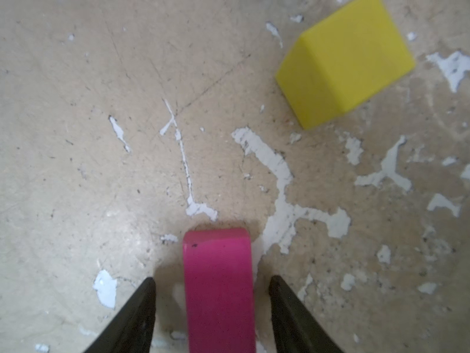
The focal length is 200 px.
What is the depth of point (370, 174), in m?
0.098
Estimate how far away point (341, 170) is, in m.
0.098
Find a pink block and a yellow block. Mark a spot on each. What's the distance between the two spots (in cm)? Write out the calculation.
Pink block: at (216, 252), depth ≈ 8.4 cm
Yellow block: at (350, 55), depth ≈ 6.8 cm
Gap across the image ≈ 8.2 cm
Depth gap = 8.4 - 6.8 = 1.6 cm
Distance = √(gap across the image² + depth gap²) = √(8.2² + 1.6²) = 8.4 cm
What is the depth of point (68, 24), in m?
0.097
